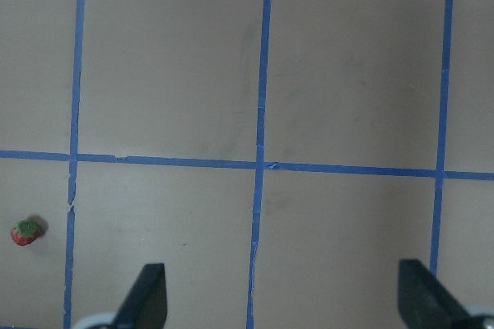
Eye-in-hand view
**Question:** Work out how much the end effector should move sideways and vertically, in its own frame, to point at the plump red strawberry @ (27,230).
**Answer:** 0.298 m to the left; 0.099 m down

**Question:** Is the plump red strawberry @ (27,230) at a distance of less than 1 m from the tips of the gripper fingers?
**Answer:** Yes

